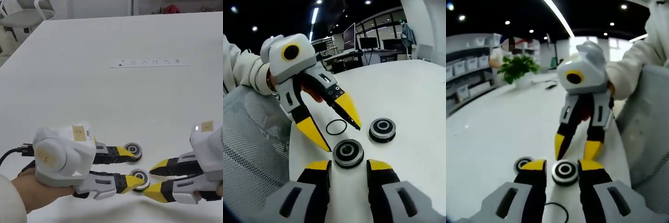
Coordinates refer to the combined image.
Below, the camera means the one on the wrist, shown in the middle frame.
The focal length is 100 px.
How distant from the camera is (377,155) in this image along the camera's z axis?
0.394 ft

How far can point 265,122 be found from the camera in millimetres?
200

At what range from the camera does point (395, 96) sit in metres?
0.224

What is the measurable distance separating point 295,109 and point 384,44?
3808 millimetres

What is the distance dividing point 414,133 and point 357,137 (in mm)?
101

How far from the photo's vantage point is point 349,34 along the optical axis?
2.116 feet

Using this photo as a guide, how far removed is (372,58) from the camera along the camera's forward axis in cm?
175.9

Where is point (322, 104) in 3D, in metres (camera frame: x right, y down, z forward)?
(-0.037, -0.022, 0.297)

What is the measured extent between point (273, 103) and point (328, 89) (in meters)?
0.219

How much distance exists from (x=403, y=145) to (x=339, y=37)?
6049 mm

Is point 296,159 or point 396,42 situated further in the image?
point 396,42

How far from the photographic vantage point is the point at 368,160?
0.100 meters

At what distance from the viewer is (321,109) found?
27.0cm

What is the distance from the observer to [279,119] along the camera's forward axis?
251mm

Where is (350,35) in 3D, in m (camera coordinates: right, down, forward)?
(0.113, -0.635, 0.632)

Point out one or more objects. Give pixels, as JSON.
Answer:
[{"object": "loose rubber ring", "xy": [336, 126]}]

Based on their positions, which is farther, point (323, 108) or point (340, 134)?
point (323, 108)

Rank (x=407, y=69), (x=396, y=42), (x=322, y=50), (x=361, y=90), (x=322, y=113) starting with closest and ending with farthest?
(x=322, y=113), (x=361, y=90), (x=407, y=69), (x=396, y=42), (x=322, y=50)
